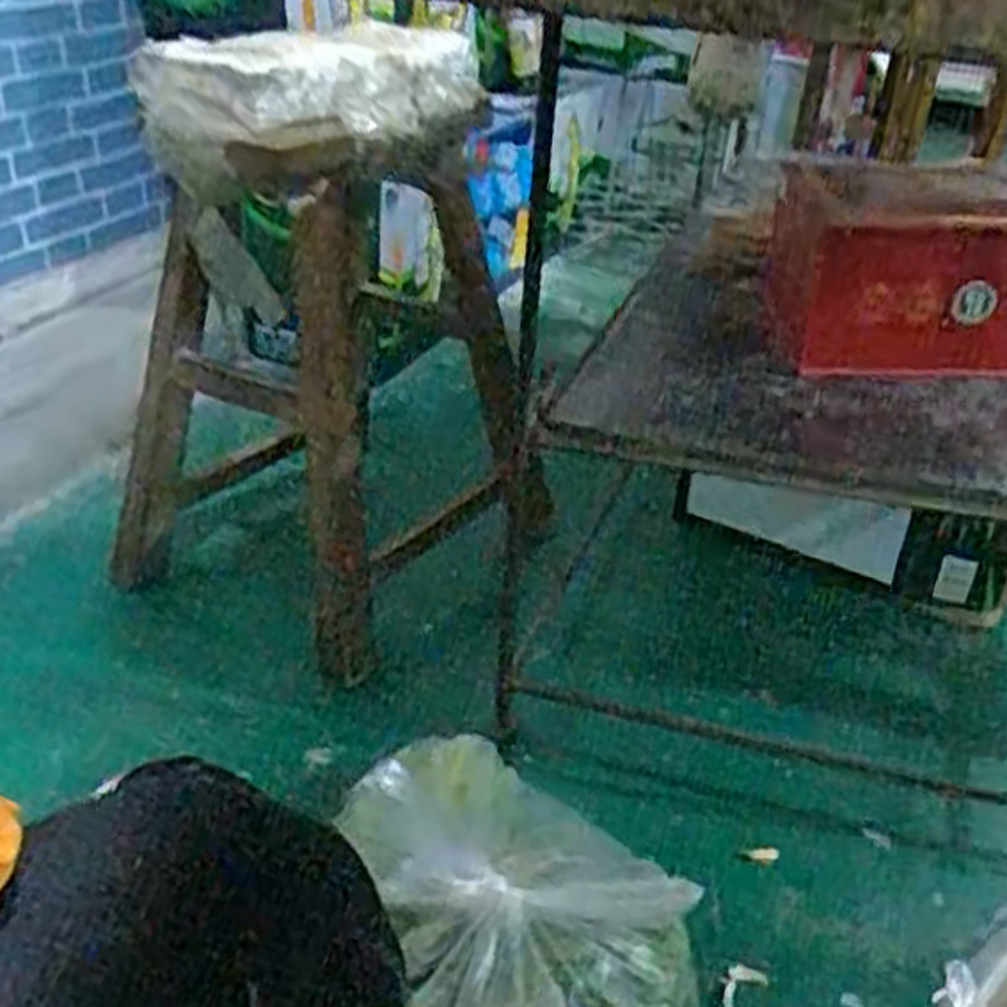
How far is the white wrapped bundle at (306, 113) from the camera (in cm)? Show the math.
Edges: (140, 125), (486, 97)
Actual size ~ 27.9 cm
Size in pixels = sqrt((486 - 140)**2 + (125 - 97)**2) = 347 px
Focal length ~ 1150 px
Distance = focal length * actual size / size in pixels = 1150 * 27.9 / 347 = 92.5 cm
